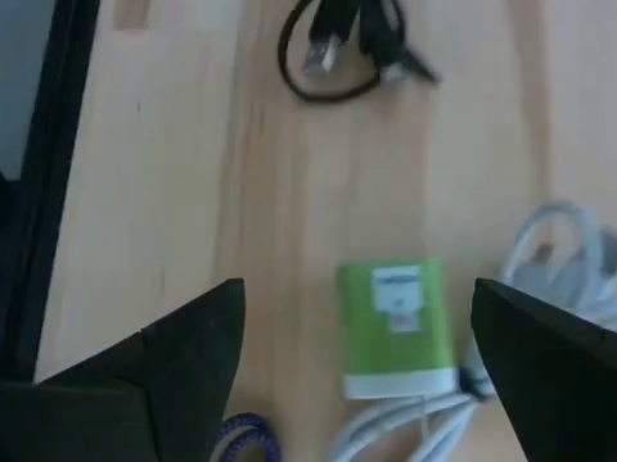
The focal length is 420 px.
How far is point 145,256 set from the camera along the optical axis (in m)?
0.158

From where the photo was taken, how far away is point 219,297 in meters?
0.092

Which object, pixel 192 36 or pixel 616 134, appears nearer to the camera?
pixel 616 134

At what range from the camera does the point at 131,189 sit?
164 millimetres

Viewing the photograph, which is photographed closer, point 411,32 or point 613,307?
point 613,307

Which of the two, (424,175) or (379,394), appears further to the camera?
(424,175)

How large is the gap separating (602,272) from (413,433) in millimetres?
86

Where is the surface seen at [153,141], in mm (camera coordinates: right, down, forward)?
(-61, -35, 168)

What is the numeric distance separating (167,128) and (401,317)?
117 mm

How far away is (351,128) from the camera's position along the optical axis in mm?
161

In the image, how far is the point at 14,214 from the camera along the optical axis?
6.45 inches

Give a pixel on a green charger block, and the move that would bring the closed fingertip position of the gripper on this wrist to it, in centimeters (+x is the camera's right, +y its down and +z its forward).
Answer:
[397, 326], offset (0.9, 0.8, 0.6)

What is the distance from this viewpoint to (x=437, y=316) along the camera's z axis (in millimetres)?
117

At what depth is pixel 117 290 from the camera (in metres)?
0.156

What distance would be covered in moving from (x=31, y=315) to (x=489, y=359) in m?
0.157

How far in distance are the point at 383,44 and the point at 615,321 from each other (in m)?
0.128

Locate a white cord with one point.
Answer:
[586,277]

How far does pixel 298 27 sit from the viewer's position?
6.72 inches

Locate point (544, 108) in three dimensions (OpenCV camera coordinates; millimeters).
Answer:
(90, -47, 155)
